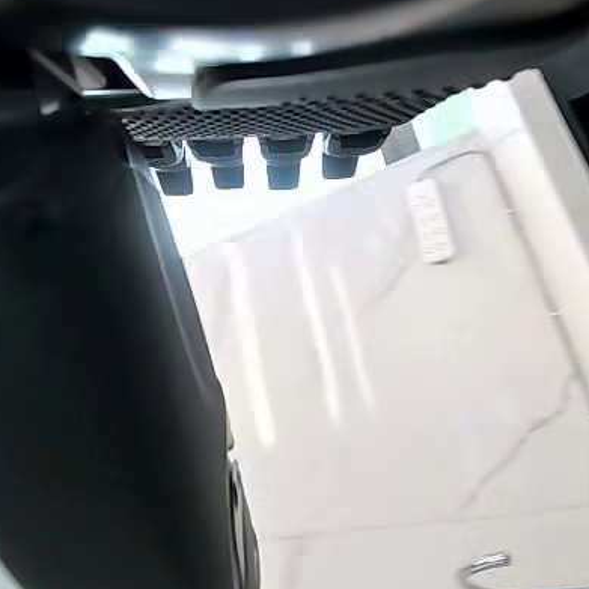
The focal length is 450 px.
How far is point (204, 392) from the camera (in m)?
0.070
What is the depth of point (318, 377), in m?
0.818
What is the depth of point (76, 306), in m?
0.050
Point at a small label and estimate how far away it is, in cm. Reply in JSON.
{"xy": [424, 196], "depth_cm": 82.5}
